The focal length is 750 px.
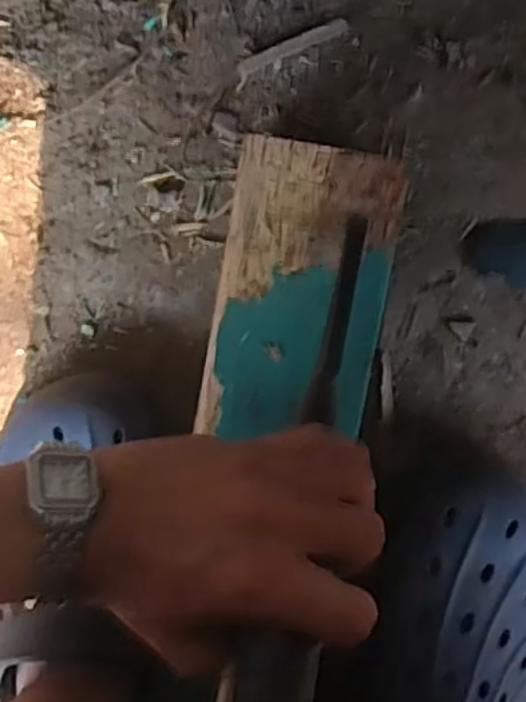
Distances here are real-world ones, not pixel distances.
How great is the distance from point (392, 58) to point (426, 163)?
0.066 metres

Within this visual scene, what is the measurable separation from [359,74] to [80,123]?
0.178 m

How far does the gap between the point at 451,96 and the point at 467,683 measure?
13.12 inches

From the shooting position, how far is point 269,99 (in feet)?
1.503

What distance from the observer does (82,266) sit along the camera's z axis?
473mm

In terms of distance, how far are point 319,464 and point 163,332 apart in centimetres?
19.6

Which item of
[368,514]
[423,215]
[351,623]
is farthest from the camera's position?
[423,215]

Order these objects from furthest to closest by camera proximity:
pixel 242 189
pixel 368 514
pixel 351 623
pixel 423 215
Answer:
pixel 423 215, pixel 242 189, pixel 368 514, pixel 351 623

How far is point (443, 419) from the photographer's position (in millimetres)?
475

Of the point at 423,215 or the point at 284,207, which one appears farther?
the point at 423,215

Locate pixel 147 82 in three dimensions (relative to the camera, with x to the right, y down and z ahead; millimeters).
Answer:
(-73, -170, 463)

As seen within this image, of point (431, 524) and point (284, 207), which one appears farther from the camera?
point (431, 524)

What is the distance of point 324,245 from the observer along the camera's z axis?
16.14 inches

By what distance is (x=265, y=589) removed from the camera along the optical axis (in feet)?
0.880

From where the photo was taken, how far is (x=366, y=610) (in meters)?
0.273

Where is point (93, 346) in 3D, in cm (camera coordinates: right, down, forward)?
(-10.8, -0.3, 47.4)

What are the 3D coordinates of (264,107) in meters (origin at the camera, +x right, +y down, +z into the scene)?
(0.001, -0.152, 0.459)

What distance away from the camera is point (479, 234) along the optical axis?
1.487 ft

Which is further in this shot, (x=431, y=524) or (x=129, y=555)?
(x=431, y=524)

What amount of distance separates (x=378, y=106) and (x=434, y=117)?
0.034 m

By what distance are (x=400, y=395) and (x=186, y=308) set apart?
0.145m

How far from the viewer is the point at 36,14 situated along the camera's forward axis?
1.529ft

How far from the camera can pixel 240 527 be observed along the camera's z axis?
0.900 feet
